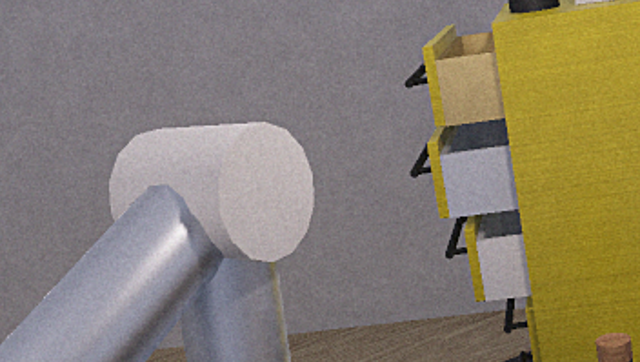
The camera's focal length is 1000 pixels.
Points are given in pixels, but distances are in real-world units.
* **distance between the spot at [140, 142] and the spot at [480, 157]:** 0.498 meters
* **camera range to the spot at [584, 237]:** 1.114 meters
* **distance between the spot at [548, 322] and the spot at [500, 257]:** 0.095 meters
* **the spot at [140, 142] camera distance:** 0.752 meters
